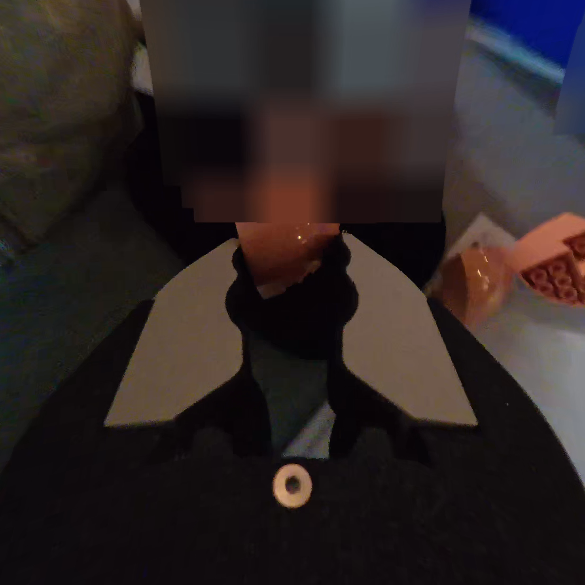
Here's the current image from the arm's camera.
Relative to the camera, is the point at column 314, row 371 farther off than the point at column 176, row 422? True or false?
true
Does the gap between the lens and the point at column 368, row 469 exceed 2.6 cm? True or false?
true
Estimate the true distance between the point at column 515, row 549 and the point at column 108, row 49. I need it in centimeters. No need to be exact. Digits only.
24
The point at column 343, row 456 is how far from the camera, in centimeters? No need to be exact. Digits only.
16
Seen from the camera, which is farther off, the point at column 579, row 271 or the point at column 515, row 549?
point at column 579, row 271
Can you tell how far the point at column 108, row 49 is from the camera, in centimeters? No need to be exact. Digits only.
16
